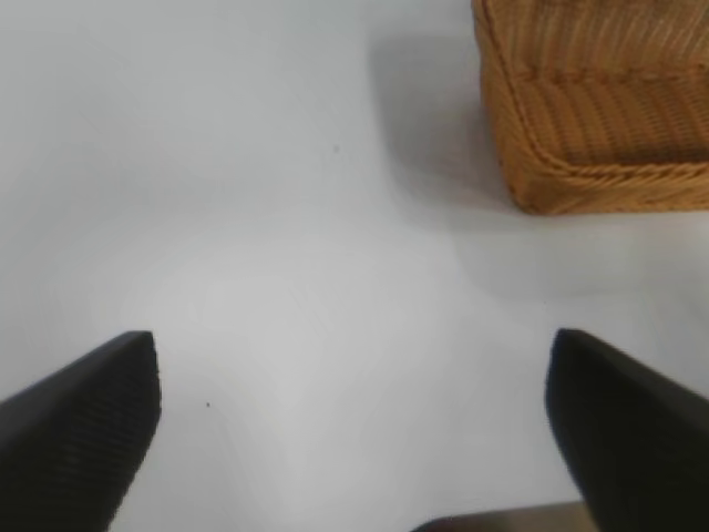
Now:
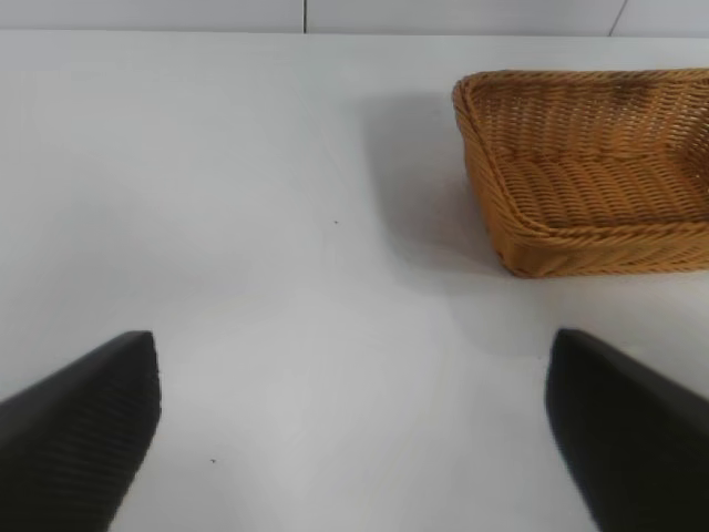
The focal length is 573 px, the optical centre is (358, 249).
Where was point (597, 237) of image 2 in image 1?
[621, 178]
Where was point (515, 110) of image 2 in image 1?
[539, 22]
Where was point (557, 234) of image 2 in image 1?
[579, 173]
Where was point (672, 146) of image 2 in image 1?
[705, 67]
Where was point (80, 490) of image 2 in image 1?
on the gripper
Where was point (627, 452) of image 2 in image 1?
on the gripper
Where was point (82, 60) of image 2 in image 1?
out of view
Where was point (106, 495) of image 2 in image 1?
on the gripper
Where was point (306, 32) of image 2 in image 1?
out of view
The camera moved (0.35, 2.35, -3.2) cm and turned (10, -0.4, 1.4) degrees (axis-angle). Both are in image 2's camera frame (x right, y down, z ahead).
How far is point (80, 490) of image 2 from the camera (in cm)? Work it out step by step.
Match in image 1: it moves with the camera, so can't triangulate
Depth by eye: about 9.3 cm
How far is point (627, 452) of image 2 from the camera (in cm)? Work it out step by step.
Match in image 1: it moves with the camera, so can't triangulate
Depth by eye: about 9.4 cm
